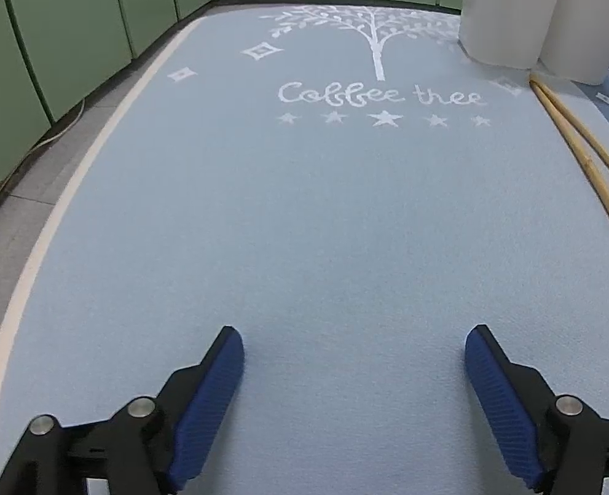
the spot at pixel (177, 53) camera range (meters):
0.278
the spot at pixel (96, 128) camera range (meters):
1.148
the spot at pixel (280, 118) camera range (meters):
0.205
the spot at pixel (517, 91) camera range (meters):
0.221
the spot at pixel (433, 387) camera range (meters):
0.112
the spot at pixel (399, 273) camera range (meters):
0.140
